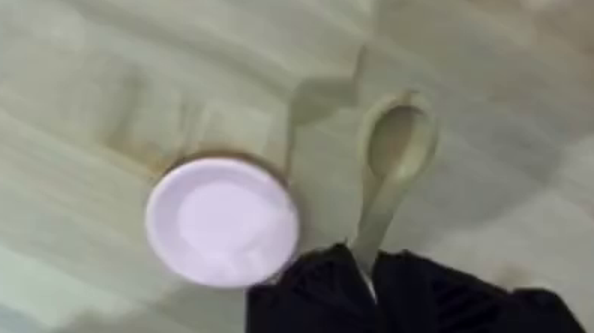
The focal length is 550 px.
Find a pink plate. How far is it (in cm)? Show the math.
Position in the image: (221, 210)
Edges: (146, 222), (297, 222)
Size in the image = 297 − 146 = 151 px
Physical size ≈ 7.9 cm
Distance = focal length × physical size ÷ size in the image = 550 × 7.9 ÷ 151 = 28.8 cm
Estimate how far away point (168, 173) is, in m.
0.273
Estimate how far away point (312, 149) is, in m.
0.269
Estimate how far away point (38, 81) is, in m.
0.262
